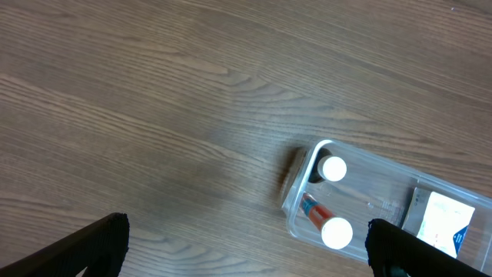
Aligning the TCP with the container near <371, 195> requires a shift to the right.
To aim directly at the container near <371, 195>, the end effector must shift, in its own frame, down.
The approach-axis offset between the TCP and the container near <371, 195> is 26.6 cm.
